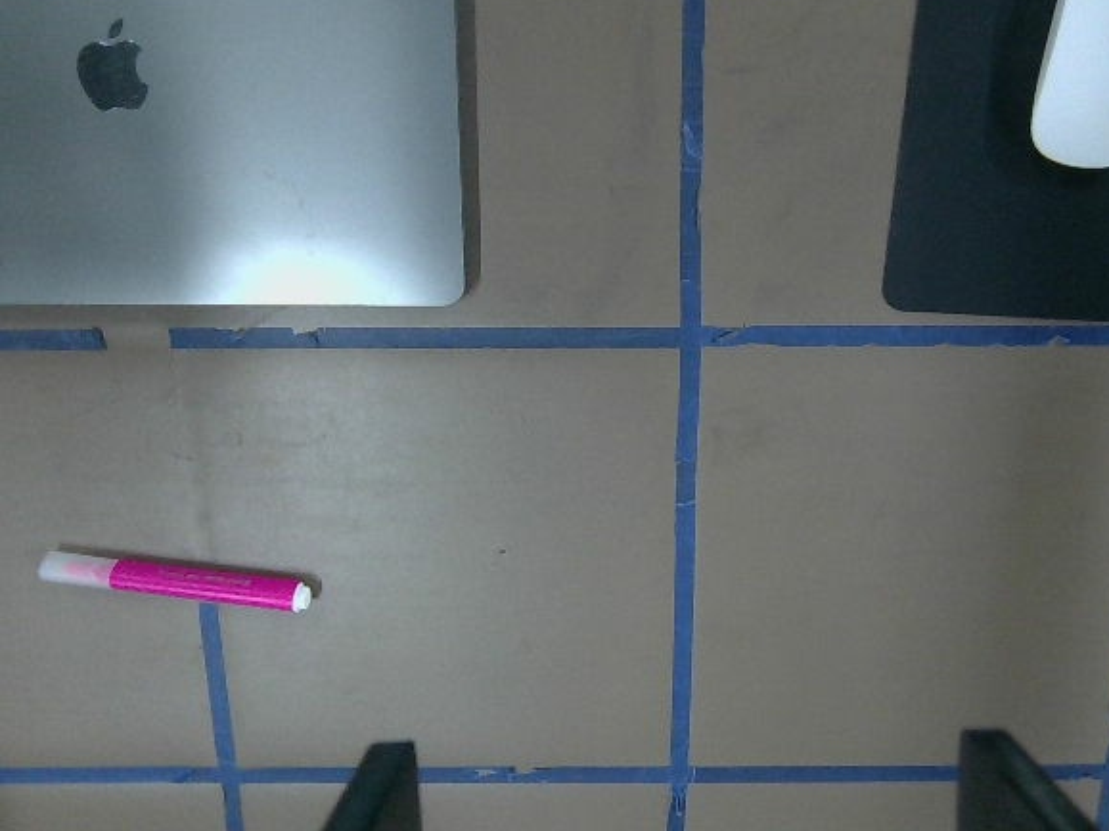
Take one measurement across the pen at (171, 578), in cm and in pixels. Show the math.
Physical size ≈ 13.9 cm
Opposite edges: (41, 563), (315, 595)
Size in the image = √((315 − 41)² + (595 − 563)²) = 276 px
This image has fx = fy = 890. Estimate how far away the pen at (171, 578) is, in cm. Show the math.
Depth = focal length × physical size ÷ size in the image = 890 × 13.9 ÷ 276 = 44.8 cm
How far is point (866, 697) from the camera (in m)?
0.476
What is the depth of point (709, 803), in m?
0.490
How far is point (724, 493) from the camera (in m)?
0.447
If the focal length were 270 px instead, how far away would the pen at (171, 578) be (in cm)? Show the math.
Depth = focal length × physical size ÷ size in the image = 270 × 13.9 ÷ 276 = 13.6 cm
